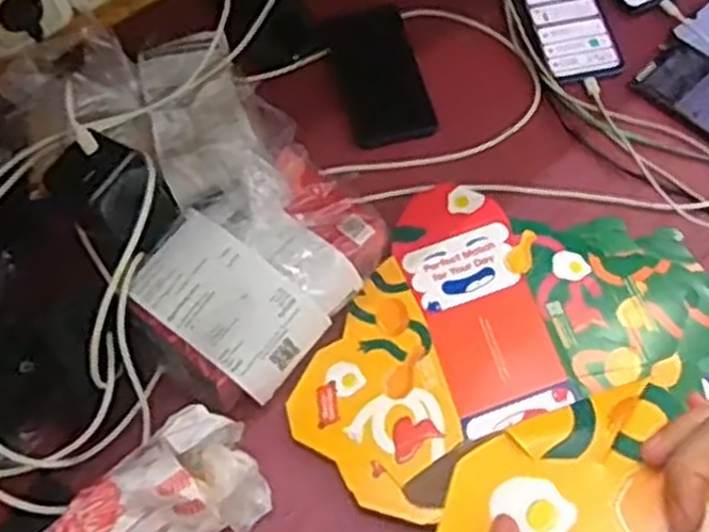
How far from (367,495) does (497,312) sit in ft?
0.540

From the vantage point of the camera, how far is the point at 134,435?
655 mm

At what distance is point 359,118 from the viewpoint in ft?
2.588

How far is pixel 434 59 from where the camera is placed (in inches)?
31.78

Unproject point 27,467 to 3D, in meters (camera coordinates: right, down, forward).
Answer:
(-0.221, 0.136, 0.622)

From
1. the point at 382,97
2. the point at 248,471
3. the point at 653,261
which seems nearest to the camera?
the point at 248,471

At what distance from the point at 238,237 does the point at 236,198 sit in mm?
30

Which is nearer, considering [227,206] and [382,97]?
[227,206]

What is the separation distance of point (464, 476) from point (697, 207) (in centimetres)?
47.9

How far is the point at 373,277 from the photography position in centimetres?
68.7

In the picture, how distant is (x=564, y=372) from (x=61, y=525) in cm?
35.2

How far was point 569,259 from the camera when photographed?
0.666m

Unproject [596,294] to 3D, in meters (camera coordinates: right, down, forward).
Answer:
(0.191, 0.023, 0.649)

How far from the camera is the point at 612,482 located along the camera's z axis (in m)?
0.305

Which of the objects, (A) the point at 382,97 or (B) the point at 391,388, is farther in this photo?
(A) the point at 382,97

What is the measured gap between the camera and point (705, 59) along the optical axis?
777 mm

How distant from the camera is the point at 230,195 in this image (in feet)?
2.139

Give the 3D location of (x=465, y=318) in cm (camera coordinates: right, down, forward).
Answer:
(8.7, 4.1, 65.2)

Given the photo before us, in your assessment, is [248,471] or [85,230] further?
[85,230]

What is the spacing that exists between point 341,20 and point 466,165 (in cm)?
20.8

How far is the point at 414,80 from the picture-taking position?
79.9 cm

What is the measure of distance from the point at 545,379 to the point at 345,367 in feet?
0.497

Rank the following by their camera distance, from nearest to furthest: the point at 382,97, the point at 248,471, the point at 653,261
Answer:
the point at 248,471 → the point at 653,261 → the point at 382,97
